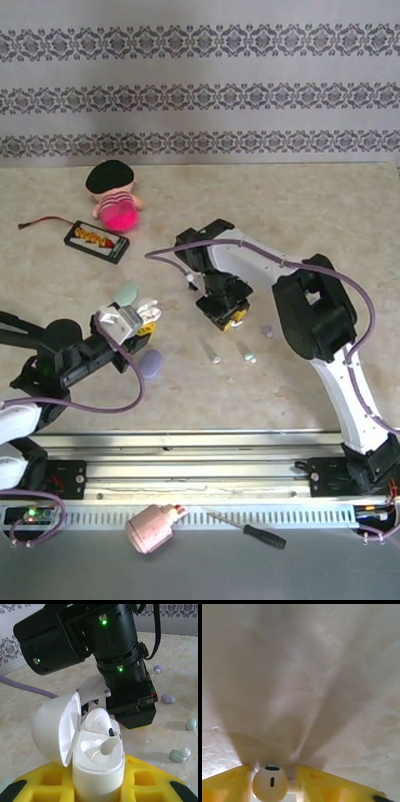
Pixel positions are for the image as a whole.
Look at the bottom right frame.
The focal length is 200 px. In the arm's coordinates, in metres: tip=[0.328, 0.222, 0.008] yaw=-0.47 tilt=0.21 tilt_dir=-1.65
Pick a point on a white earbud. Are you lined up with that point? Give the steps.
White earbud: at (270, 784)
Spot straight below the gripper: (274, 775)
Offset right in the image ≈ -0.002 m
Offset up in the image ≈ 0.006 m, after correcting for the viewing angle (in raw pixels, the point is below the landing spot)
Image right, in the arm's axes = (cos(yaw), sin(yaw)) = (cos(-0.47), sin(-0.47)) = (0.892, -0.453)
Image up, in the arm's axes = (-sin(yaw), cos(yaw)) = (0.453, 0.892)
Move = offset right × image right + offset up × image up = -0.002 × (0.892, -0.453) + 0.006 × (0.453, 0.892) = (0.001, 0.006) m
Goal = tip + move = (0.328, 0.222) + (0.001, 0.006) = (0.329, 0.228) m
Distance to move = √(0.001² + 0.006²) = 0.006 m
Lined up (within 0.02 m)? 0.006 < 0.02, so yes
